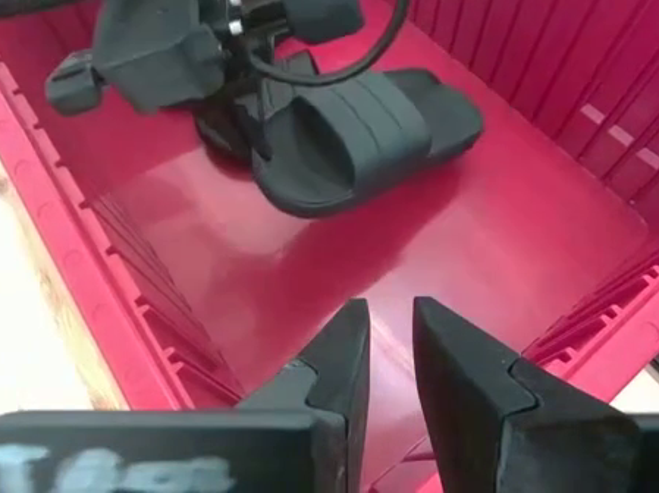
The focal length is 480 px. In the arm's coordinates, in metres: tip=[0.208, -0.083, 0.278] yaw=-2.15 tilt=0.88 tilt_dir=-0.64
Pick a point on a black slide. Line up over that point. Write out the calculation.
Black slide: at (360, 132)
Going straight down, the gripper lands at: (331, 447)
Offset right in the picture: about 0.010 m
Offset up in the picture: about 0.184 m
Picture right, in the arm's axes = (cos(yaw), sin(yaw)) = (cos(-2.15), sin(-2.15)) = (-0.547, -0.837)
Picture up, in the arm's axes = (-sin(yaw), cos(yaw)) = (0.837, -0.547)
Move = offset right * picture right + offset up * picture up = 0.010 * (-0.547, -0.837) + 0.184 * (0.837, -0.547) = (0.149, -0.109) m
New position = tip + move = (0.208, -0.083) + (0.149, -0.109) = (0.357, -0.192) m
Distance to move = sqrt(0.149^2 + (-0.109)^2) = 0.185 m
Already lined up (within 0.02 m)? 0.185 >= 0.02, so no
